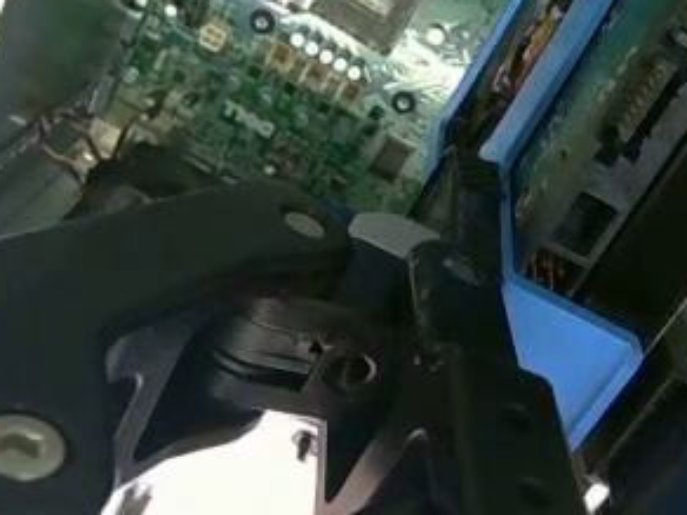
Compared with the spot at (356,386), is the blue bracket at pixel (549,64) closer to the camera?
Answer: Nope
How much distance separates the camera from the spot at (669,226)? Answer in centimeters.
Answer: 11.9
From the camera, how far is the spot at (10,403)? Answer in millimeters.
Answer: 73
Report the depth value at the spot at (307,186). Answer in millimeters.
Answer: 485
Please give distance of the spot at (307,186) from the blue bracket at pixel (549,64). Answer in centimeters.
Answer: 34.1
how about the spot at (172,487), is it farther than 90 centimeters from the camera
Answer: Nope
